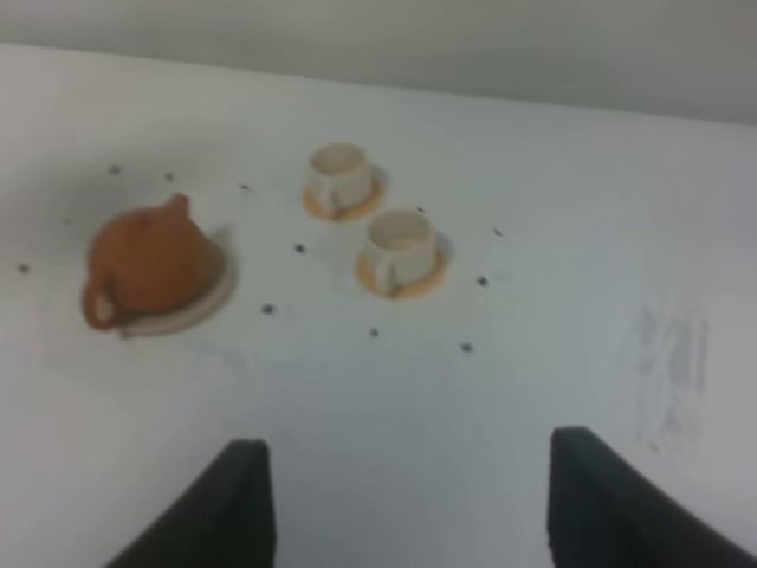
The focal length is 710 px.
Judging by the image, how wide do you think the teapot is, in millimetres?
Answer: approximately 101 mm
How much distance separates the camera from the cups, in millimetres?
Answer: approximately 580 mm
